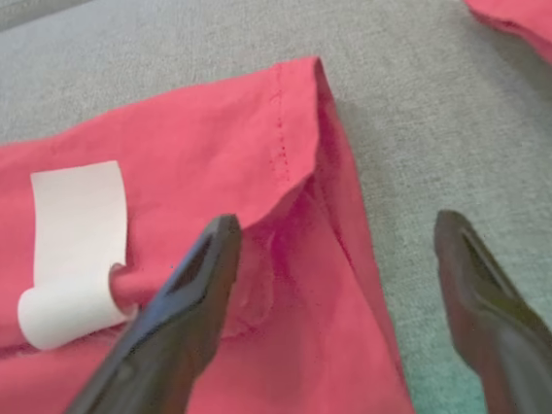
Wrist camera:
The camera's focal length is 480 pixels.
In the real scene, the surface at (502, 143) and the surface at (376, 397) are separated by 0.09 metres, point to point.
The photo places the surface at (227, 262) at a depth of 0.10 metres.
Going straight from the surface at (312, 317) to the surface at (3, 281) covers 0.09 metres.
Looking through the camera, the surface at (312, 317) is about 0.12 metres away.
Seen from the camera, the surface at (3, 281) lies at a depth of 0.15 metres.
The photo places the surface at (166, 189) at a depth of 0.15 metres.
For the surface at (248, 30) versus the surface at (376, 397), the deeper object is the surface at (248, 30).
